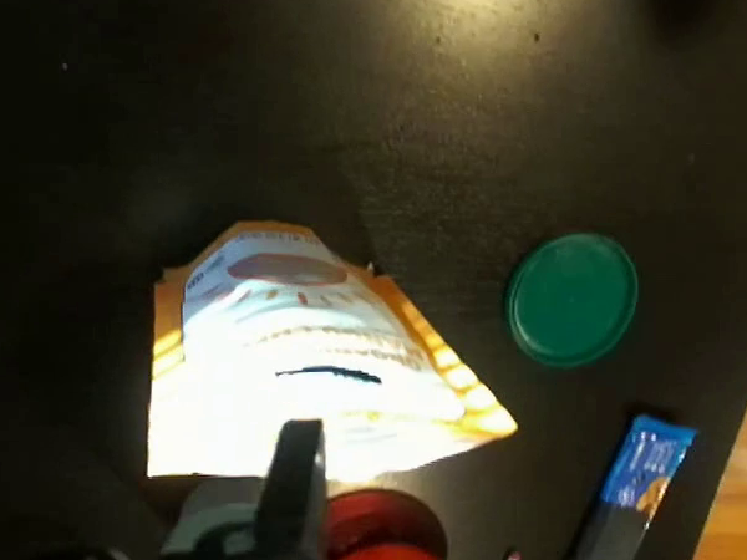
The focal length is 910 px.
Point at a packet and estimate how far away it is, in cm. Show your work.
Pixel: (294, 340)
Edge pixels: (153, 347), (458, 355)
Apparent size = √((458 − 153)² + (355 − 347)²) = 305 px
True size ≈ 13.7 cm
Depth = focal length × true size ÷ apparent size = 910 × 13.7 ÷ 305 = 40.9 cm
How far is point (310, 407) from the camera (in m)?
0.36
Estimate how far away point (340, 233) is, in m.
0.51
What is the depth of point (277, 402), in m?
0.36
